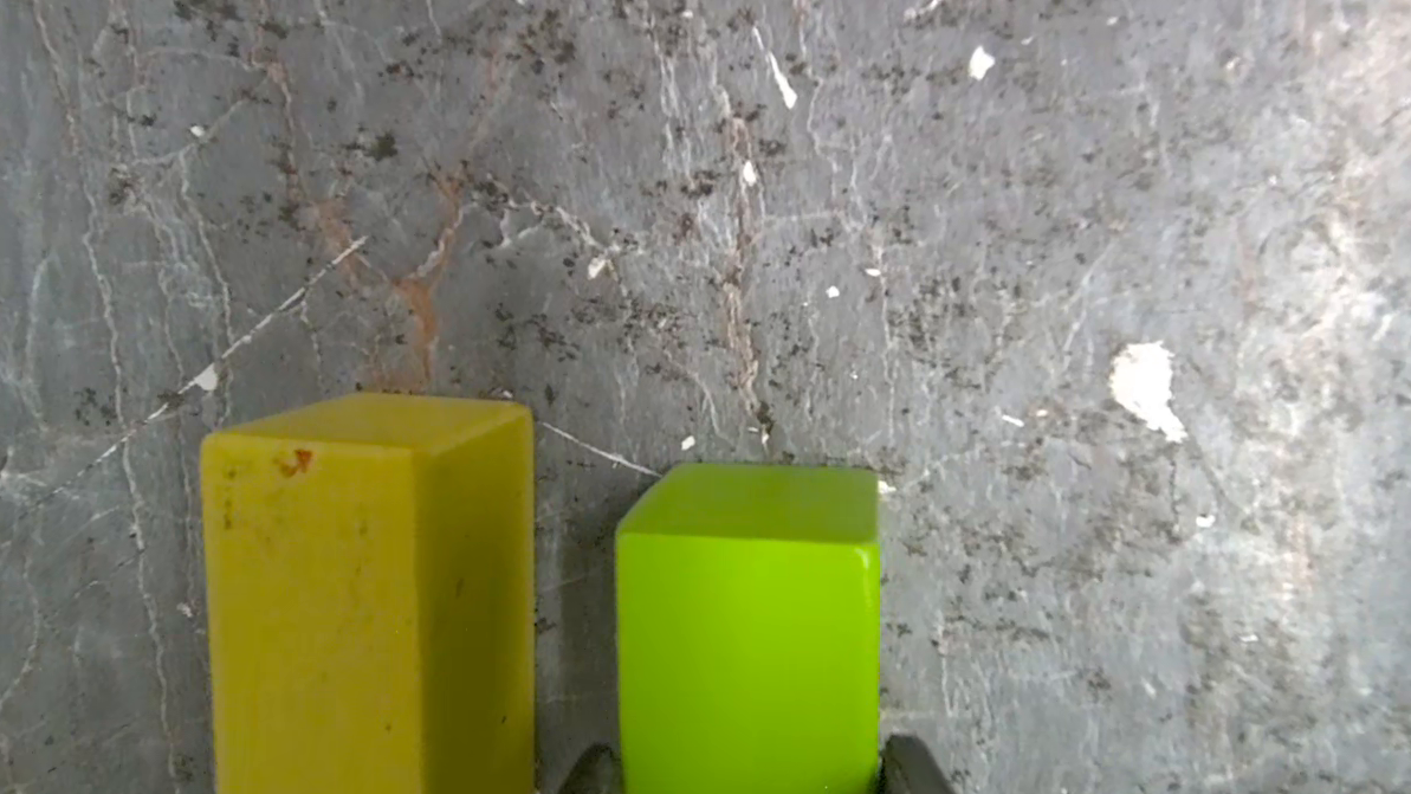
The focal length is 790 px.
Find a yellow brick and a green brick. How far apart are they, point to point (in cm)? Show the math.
Yellow brick: at (367, 666), depth ≈ 9.1 cm
Green brick: at (746, 628), depth ≈ 8.3 cm
Offset across the image ≈ 4.4 cm
Depth offset = 9.1 - 8.3 = 0.8 cm
Total distance = √(offset across the image² + depth offset²) = √(4.4² + 0.8²) = 4.5 cm
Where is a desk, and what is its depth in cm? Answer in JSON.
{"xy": [1215, 101], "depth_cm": 9.8}
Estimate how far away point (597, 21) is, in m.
0.109
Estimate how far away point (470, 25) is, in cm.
11.2
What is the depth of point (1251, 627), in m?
0.104
